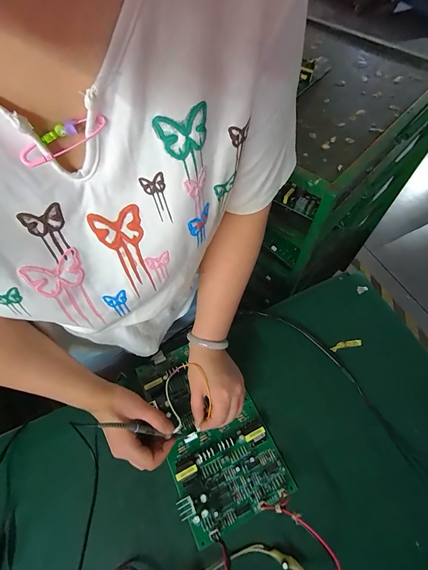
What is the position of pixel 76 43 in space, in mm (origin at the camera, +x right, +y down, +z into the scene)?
(-76, -134, 165)

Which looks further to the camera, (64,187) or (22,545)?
(22,545)

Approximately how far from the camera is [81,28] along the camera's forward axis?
161 millimetres

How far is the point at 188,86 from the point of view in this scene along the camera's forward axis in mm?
186

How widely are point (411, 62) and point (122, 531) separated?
3.592 ft

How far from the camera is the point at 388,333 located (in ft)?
1.745

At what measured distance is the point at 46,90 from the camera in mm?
175

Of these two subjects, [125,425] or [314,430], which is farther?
[314,430]

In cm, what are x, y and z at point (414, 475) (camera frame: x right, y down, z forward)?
(28.7, 27.3, 42.7)

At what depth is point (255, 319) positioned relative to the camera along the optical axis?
0.558m

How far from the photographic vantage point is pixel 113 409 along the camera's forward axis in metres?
0.386

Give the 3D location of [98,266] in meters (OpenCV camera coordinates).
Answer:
(-0.100, -0.016, 0.257)

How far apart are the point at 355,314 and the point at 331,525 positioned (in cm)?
32.5

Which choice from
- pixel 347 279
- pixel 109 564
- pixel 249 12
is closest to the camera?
pixel 249 12

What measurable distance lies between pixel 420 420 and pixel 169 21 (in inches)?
22.89

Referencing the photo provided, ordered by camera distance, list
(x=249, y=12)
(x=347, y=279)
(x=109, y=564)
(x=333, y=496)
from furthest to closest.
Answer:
1. (x=347, y=279)
2. (x=333, y=496)
3. (x=109, y=564)
4. (x=249, y=12)

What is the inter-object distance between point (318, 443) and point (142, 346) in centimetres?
30.6

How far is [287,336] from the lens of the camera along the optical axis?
0.535m

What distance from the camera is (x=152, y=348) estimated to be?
0.477 meters

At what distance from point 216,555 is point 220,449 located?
121mm

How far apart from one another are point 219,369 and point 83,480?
0.316 meters

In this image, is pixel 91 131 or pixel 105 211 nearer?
pixel 91 131

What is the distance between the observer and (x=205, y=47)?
0.583 ft
